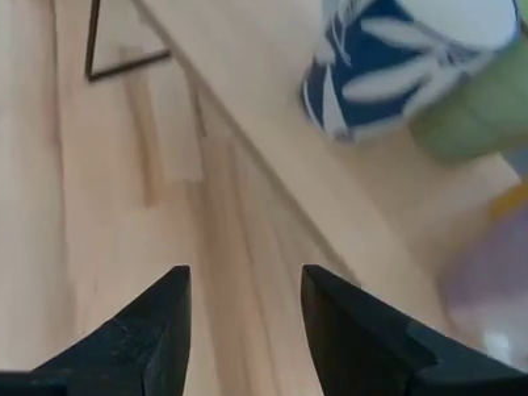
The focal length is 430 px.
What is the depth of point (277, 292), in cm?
40.0
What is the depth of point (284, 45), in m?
0.331
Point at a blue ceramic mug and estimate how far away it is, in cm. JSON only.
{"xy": [426, 21], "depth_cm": 20.0}
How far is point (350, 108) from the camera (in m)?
0.260
